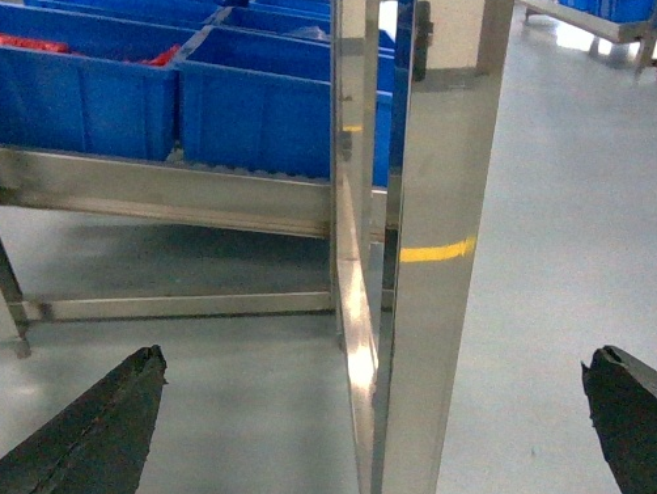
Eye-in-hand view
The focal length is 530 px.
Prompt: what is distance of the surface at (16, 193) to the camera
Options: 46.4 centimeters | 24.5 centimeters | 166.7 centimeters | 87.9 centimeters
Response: 87.9 centimeters

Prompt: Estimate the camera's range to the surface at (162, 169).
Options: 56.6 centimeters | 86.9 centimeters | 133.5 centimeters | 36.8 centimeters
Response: 86.9 centimeters

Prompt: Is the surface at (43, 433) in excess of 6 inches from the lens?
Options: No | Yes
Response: No

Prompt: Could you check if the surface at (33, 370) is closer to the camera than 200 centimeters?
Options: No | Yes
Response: Yes

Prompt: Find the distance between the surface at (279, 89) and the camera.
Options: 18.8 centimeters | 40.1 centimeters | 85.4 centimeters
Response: 85.4 centimeters

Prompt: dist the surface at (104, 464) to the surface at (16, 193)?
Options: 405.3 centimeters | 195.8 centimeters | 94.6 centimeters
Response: 94.6 centimeters

